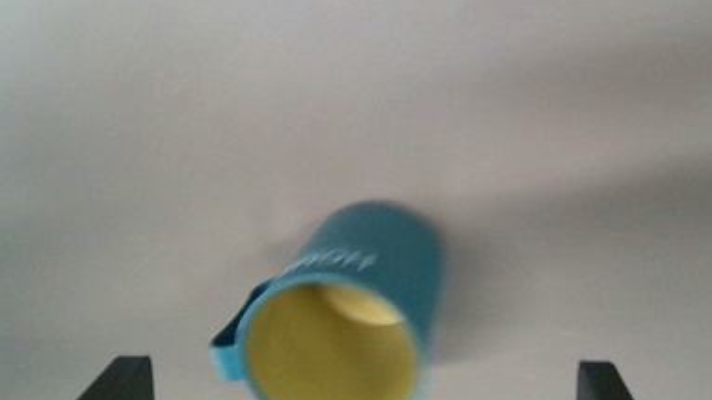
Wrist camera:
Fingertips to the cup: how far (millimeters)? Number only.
184
